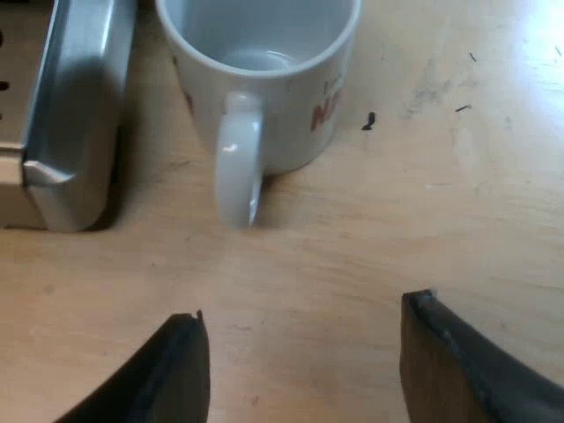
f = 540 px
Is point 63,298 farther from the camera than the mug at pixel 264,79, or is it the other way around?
Point 63,298.

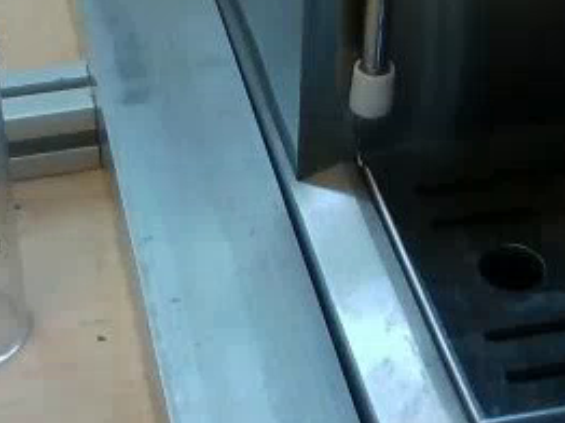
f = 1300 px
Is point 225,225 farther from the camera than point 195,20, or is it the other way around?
Point 195,20.

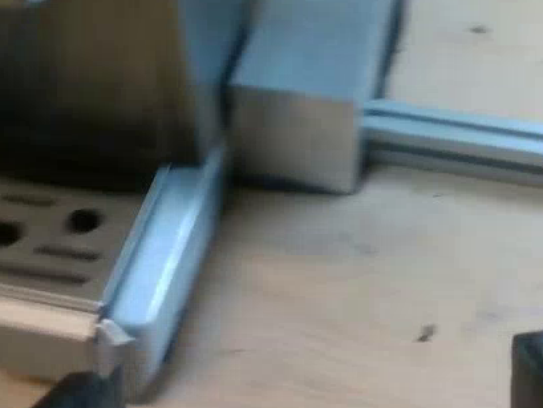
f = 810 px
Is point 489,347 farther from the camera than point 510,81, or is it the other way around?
Point 510,81.

